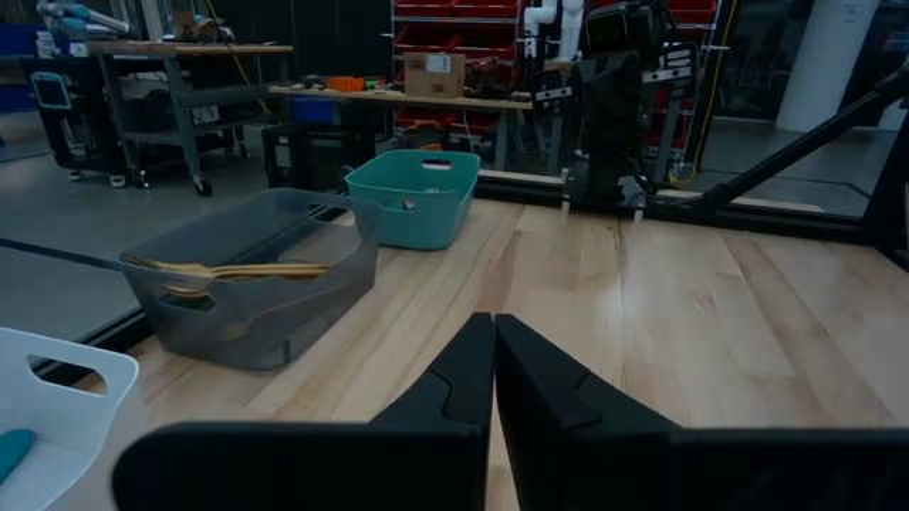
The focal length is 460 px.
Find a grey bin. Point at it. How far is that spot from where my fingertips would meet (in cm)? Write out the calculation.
Where the fingertips would meet: at (500, 340), depth ~ 11.0 cm
Grey bin: at (247, 327), depth ~ 32.1 cm
Ahead = object depth - fingertip depth = 32.1 - 11.0 = 21.1 cm
Right of the fingertips ~ -15.7 cm
Down from the fingertips ~ 2.8 cm
Straight-line distance = sqrt(ahead**2 + right**2 + down**2) = sqrt(21.1**2 + (-15.7)**2 + 2.8**2) = 26.4 cm
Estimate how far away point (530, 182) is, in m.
0.788
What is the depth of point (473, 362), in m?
0.077
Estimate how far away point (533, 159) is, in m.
3.286
